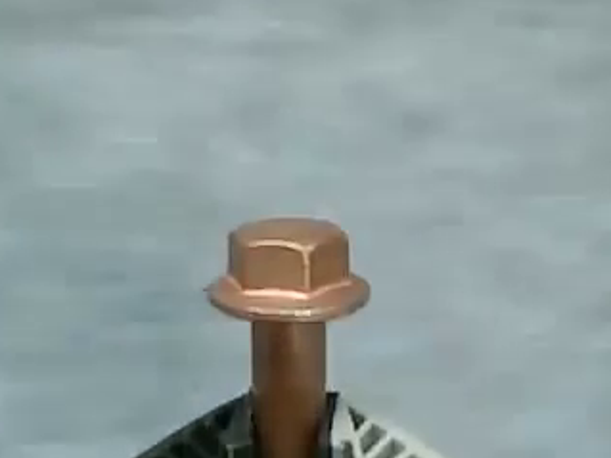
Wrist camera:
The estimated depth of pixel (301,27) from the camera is 0.182m.
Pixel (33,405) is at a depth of 0.185m.
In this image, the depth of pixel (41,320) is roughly 0.186m.
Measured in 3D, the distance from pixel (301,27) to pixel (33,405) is 0.098m.
